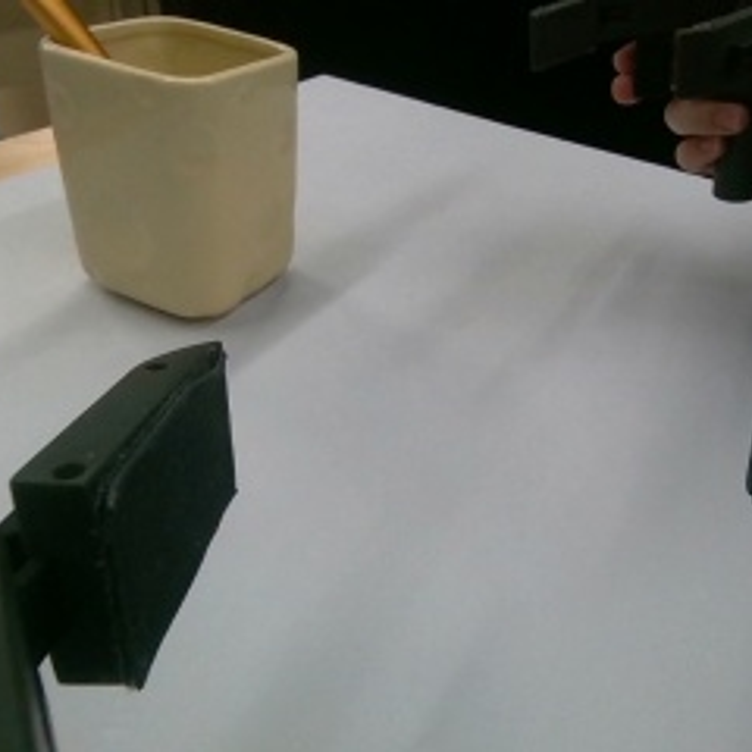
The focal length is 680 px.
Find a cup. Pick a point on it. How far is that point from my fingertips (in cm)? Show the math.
Where the fingertips would meet: pixel (483, 388), depth ≈ 11.2 cm
Cup: pixel (170, 111), depth ≈ 25.3 cm
Forward = object depth - fingertip depth = 25.3 - 11.2 = 14.1 cm
Right of the fingertips ≈ -10.4 cm
Down from the fingertips ≈ -10.1 cm
Total distance = sqrt(forward^2 + right^2 + down^2) = sqrt(14.1^2 + (-10.4)^2 + (-10.1)^2) = 20.2 cm
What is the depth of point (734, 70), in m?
0.238
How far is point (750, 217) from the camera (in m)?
0.496
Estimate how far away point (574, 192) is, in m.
0.496
